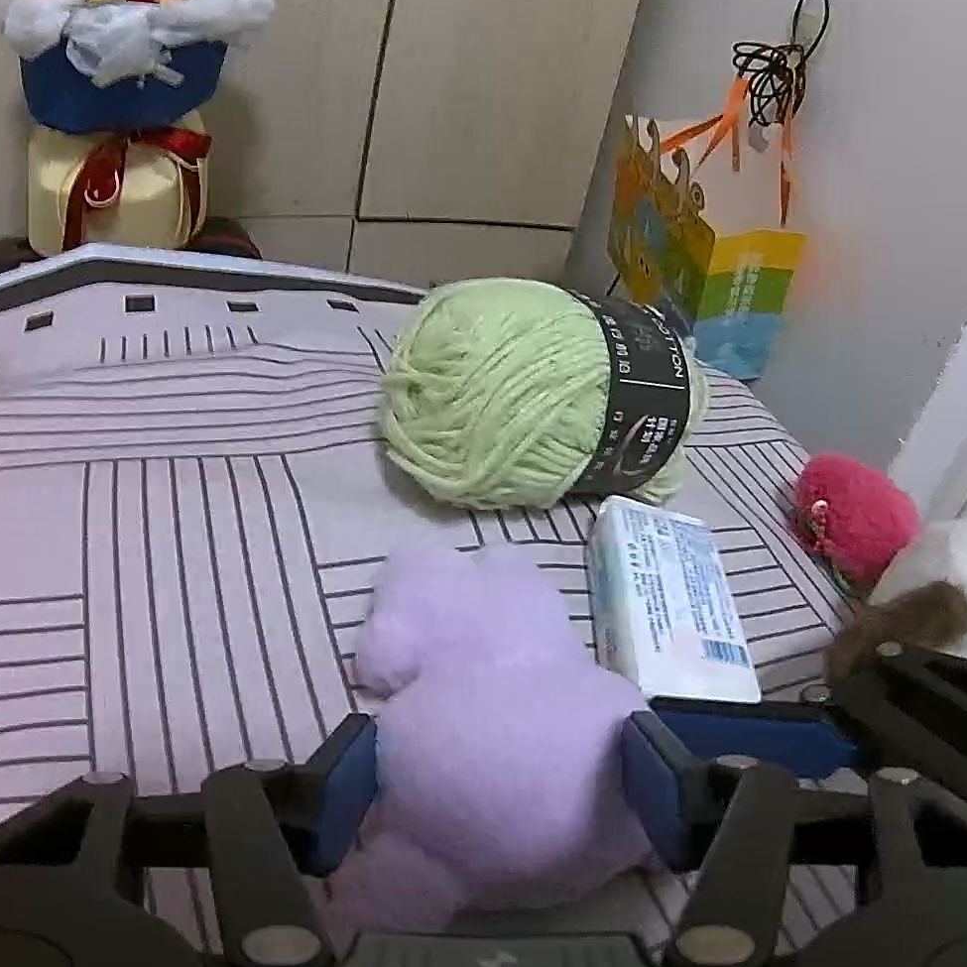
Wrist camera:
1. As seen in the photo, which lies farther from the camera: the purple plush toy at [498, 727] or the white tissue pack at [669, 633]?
white tissue pack
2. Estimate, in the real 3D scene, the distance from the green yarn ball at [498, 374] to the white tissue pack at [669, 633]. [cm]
9.0
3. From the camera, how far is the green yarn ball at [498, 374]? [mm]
211
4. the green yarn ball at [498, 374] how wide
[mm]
72
